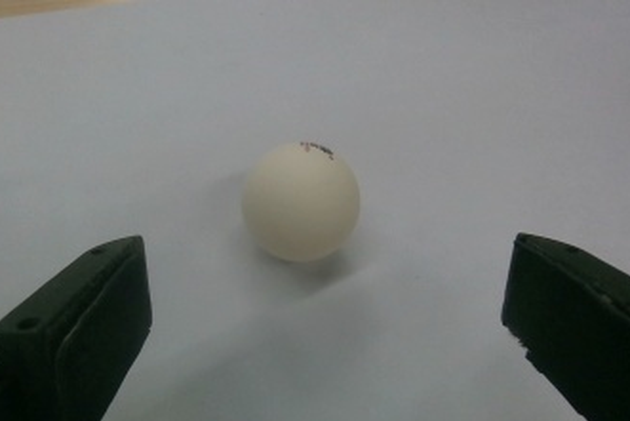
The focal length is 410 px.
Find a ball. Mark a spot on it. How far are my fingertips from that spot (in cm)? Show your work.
Where the fingertips would meet: at (323, 252), depth ~ 11.2 cm
Ball: at (301, 202), depth ~ 12.3 cm
Forward = object depth - fingertip depth = 12.3 - 11.2 = 1.1 cm
Right of the fingertips ~ -0.5 cm
Down from the fingertips ~ -1.4 cm
Distance = sqrt(forward**2 + right**2 + down**2) = sqrt(1.1**2 + (-0.5)**2 + (-1.4)**2) = 1.8 cm
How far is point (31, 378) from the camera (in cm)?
6.1
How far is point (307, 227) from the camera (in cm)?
12.5
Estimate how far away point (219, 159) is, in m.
0.175
